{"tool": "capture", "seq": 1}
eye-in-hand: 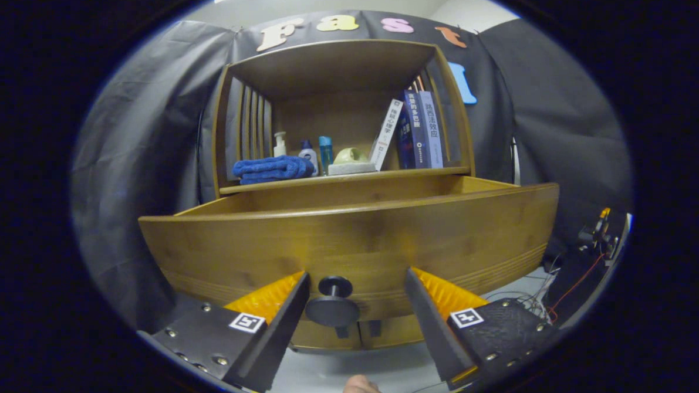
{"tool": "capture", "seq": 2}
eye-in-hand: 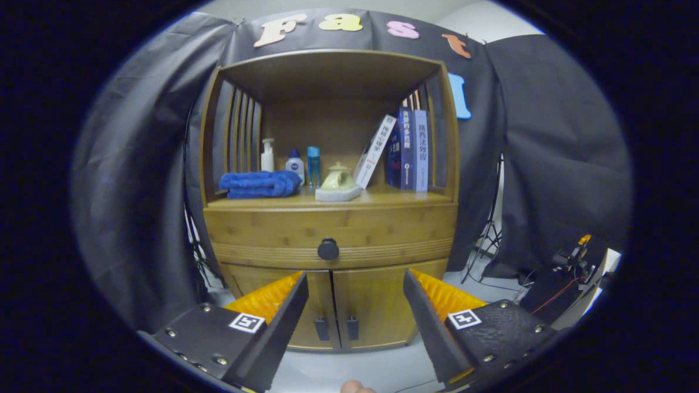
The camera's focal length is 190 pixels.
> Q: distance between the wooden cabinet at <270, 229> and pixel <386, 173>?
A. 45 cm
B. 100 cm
A.
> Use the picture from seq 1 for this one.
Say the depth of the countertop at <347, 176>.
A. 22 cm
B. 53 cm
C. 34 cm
C.
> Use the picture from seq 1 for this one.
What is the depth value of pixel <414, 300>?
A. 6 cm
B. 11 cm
B.
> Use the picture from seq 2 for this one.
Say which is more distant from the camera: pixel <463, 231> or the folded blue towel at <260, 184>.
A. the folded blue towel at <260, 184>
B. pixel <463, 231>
B.
